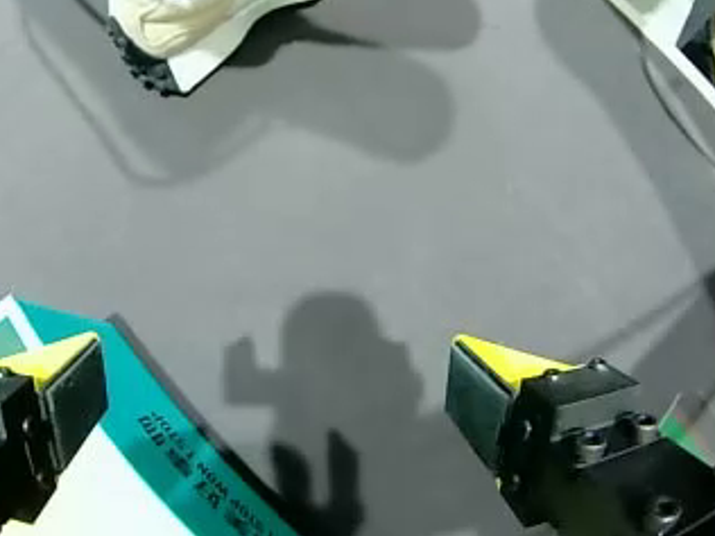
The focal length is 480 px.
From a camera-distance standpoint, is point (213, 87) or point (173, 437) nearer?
point (173, 437)

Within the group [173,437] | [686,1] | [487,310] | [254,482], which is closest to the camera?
[173,437]

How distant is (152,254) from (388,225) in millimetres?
182

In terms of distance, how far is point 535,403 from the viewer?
0.080 metres

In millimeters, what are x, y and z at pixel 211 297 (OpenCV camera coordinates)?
(-106, 24, 341)

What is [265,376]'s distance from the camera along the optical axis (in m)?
0.336

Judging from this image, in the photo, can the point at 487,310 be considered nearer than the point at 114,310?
No

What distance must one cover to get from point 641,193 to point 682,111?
0.142 metres

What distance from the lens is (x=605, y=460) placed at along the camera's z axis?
67mm

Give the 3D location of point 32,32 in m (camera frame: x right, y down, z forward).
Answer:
(-0.329, -0.227, 0.360)

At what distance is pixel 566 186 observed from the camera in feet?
1.295

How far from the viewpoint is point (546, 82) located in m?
0.415

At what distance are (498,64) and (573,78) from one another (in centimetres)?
8.6

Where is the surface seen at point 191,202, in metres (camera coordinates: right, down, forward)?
(-0.128, -0.049, 0.352)

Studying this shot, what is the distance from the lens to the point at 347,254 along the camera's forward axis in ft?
1.181

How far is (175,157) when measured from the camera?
357 millimetres

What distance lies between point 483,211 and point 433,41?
0.551ft

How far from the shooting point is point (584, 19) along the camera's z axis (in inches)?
17.41

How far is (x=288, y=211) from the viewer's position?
360mm

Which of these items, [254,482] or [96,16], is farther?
[96,16]

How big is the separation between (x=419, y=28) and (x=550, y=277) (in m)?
0.256

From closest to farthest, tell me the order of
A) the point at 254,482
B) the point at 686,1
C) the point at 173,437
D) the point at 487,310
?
the point at 173,437 → the point at 254,482 → the point at 487,310 → the point at 686,1

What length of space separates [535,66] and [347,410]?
0.354 meters
